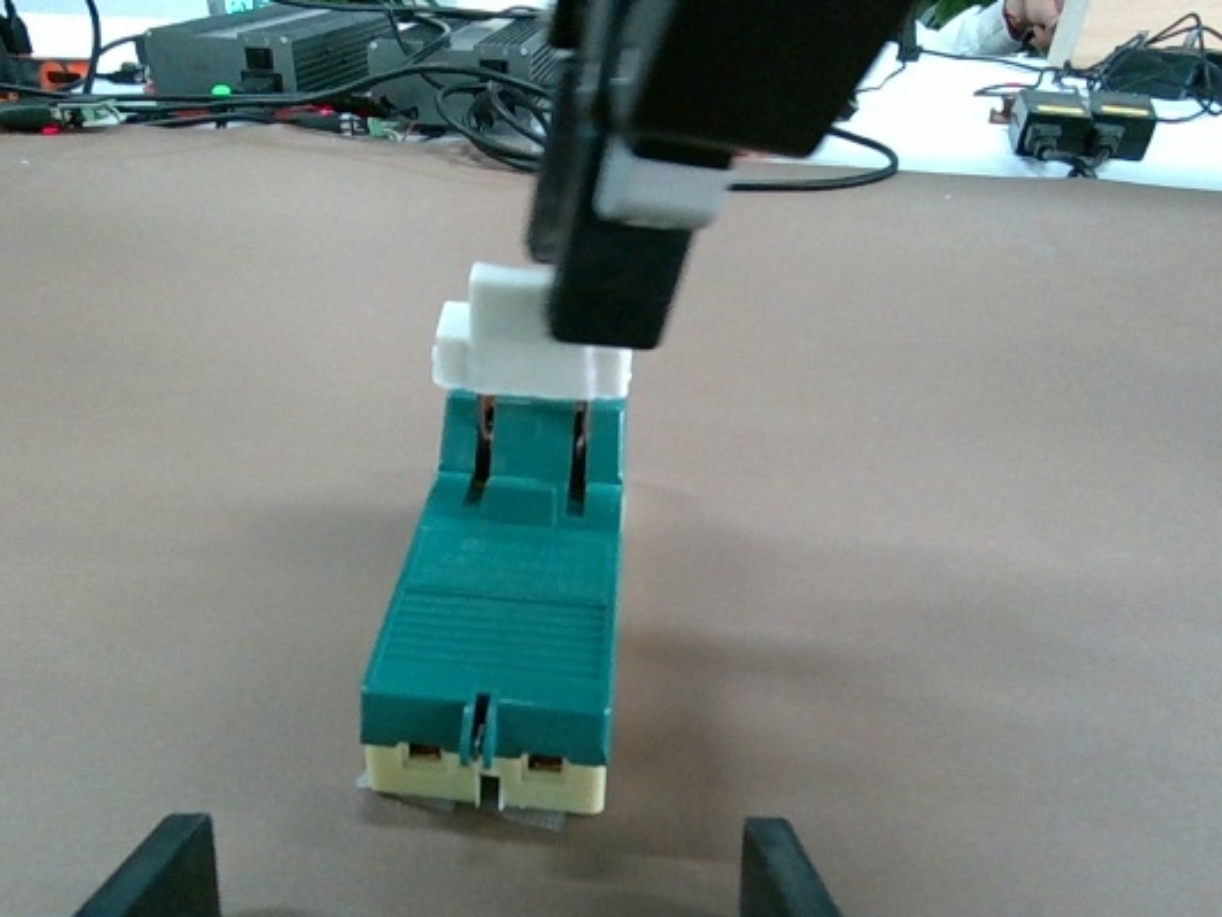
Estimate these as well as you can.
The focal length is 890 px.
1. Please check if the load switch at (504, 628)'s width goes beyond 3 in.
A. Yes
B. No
B. No
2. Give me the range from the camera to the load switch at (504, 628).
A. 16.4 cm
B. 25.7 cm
A. 16.4 cm
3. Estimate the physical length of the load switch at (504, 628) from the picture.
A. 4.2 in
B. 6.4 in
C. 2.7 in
A. 4.2 in
